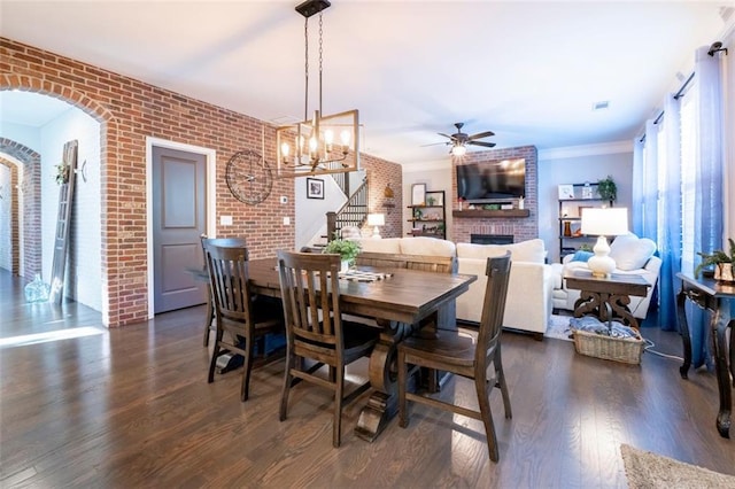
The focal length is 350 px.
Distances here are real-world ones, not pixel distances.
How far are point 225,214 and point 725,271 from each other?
4957 mm

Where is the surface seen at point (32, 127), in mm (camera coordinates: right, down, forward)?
(-5396, -1879, 5598)

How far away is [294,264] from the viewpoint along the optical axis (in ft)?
5.93

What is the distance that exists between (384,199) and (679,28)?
19.9 feet

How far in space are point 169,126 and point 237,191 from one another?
114cm

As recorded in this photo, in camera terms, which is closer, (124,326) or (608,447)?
(608,447)

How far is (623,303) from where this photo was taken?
11.5 ft

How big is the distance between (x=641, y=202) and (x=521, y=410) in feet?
16.0

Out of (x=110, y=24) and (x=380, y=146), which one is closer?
(x=110, y=24)

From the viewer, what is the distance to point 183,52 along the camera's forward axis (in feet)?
10.5

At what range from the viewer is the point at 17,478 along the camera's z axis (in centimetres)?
156

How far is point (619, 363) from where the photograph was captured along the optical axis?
9.11 ft

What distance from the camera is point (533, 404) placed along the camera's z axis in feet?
7.13

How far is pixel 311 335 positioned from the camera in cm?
188

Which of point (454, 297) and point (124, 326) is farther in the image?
point (124, 326)

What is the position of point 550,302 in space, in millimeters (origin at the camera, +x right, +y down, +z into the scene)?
(2037, 645, 3861)

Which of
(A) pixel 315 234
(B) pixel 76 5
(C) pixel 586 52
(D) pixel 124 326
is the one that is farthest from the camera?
(A) pixel 315 234

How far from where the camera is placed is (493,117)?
5117 mm

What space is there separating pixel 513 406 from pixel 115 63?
458 cm

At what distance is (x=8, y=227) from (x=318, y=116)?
8072mm

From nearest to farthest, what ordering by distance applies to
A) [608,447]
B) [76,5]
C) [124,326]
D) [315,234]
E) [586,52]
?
[608,447], [76,5], [586,52], [124,326], [315,234]

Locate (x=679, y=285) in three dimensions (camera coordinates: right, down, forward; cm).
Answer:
(312, 41, 347)

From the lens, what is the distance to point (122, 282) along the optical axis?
12.4ft
